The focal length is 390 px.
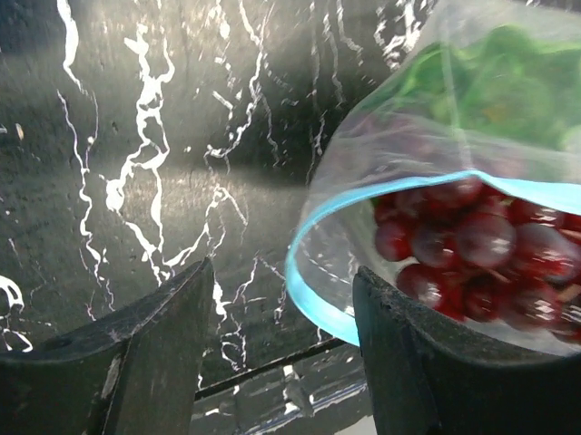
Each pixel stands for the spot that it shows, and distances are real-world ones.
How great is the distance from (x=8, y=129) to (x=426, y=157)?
22.5cm

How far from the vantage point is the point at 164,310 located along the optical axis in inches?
3.67

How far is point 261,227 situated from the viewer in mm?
317

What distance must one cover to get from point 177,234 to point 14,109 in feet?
0.408

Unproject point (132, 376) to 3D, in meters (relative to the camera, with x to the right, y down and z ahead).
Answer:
(-0.030, 0.030, 0.073)

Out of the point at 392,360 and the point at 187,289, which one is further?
the point at 187,289

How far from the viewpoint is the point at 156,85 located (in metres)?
0.249

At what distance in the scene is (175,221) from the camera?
0.925ft

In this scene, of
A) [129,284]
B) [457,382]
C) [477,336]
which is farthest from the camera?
[129,284]

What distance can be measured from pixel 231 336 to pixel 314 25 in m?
0.257

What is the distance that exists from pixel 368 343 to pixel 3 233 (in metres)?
0.231

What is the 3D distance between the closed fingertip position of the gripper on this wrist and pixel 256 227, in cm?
16.8

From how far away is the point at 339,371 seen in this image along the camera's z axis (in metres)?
0.416

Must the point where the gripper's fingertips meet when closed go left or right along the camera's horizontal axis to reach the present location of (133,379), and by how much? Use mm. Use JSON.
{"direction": "left", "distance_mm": 26}

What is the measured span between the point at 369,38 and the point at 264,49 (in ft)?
0.301

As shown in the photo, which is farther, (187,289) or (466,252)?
(466,252)

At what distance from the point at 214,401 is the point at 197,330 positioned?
0.265 m

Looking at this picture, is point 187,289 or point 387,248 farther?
point 387,248

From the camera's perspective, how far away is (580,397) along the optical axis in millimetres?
37

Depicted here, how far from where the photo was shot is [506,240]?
154mm

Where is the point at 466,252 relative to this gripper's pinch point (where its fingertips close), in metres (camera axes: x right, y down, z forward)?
(0.074, -0.006, 0.008)

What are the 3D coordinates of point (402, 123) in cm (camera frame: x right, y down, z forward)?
(5.1, -4.2, 17.8)

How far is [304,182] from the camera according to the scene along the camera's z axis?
1.058 ft

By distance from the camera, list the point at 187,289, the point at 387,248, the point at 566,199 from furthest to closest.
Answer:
the point at 387,248 → the point at 566,199 → the point at 187,289

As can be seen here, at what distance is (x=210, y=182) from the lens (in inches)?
11.24

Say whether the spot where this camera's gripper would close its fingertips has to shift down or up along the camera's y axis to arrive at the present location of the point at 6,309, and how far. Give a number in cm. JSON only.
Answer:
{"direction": "down", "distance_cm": 3.9}

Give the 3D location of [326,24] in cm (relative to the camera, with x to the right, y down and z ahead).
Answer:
(2.6, -14.3, 29.1)
